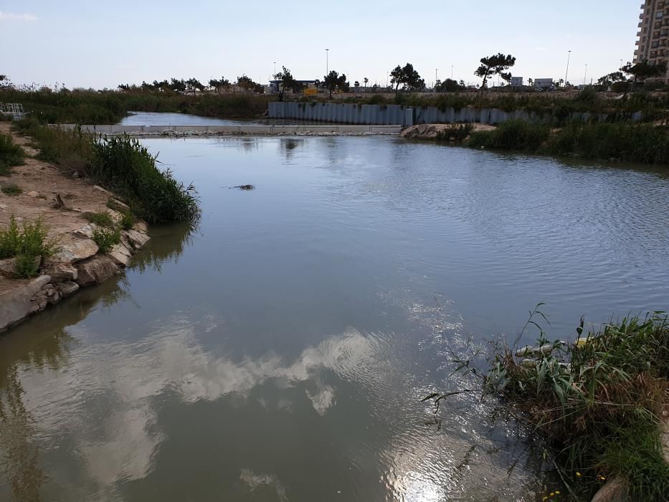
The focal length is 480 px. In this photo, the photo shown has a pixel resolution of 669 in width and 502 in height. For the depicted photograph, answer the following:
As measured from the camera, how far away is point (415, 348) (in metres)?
6.04

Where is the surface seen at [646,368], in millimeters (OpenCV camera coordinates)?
(2945, 1114, 4520)

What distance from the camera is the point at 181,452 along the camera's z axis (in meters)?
4.29

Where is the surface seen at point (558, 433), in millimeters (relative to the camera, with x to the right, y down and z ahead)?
(1954, 1589, 4168)

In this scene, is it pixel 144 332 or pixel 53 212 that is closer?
pixel 144 332

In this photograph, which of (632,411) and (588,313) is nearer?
(632,411)

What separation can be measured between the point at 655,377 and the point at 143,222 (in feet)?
33.6

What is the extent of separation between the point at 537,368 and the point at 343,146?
24.6m

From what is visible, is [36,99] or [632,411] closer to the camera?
[632,411]

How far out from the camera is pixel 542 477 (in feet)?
13.0

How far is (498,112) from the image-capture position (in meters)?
32.9

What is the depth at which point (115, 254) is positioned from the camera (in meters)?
8.85

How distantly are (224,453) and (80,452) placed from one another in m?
1.28

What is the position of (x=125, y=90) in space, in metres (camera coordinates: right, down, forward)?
(-32.66, -25.08, 74.94)

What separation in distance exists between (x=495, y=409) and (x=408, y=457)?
111 centimetres

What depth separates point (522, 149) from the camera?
25.9 m

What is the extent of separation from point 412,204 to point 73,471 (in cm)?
1113

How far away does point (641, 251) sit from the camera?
970 centimetres

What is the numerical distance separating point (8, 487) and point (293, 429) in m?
2.36

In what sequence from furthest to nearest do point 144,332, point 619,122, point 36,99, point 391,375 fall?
point 36,99
point 619,122
point 144,332
point 391,375

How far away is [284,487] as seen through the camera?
3.95 meters

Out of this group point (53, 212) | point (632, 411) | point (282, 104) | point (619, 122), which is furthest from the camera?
point (282, 104)

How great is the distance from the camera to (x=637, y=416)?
3.82 metres
